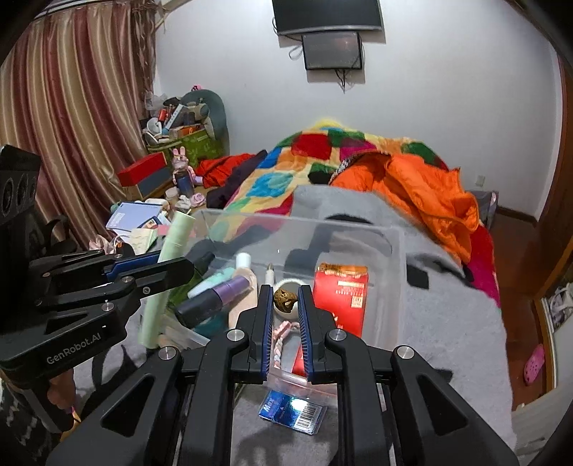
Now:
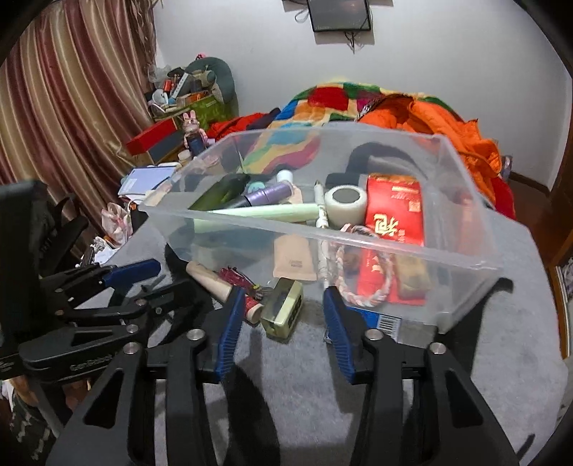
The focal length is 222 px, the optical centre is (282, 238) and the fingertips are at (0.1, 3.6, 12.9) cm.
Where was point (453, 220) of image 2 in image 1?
[393, 316]
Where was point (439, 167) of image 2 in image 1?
[392, 258]
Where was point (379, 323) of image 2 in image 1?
[302, 410]
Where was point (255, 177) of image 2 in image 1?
[219, 253]
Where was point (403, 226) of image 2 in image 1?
[342, 321]
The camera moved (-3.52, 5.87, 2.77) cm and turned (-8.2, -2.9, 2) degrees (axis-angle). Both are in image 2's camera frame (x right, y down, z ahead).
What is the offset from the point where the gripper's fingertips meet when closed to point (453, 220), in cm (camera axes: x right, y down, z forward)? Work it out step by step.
Same point in image 1: (393, 316)
Lens distortion: too large to triangulate
Estimated depth ≈ 13.4 cm
Right of the camera ≈ 13.3 cm
Down from the camera ≈ -1.4 cm
Offset = (right, down, depth) - fingertips = (13.3, -1.4, 13.4) - (0.1, 3.6, 12.9) = (13.2, -5.0, 0.5) cm
Between the fingers? no
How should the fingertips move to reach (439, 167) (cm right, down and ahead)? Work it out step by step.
Same point in image 1: (392, 258)
Lens distortion: too large to triangulate
Estimated depth ≈ 17.4 cm
Right of the camera ≈ 16.0 cm
Down from the camera ≈ -7.1 cm
Offset = (right, down, depth) - fingertips = (16.0, -7.1, 17.4) - (0.1, 3.6, 12.9) = (15.9, -10.7, 4.5) cm
Between the fingers? no
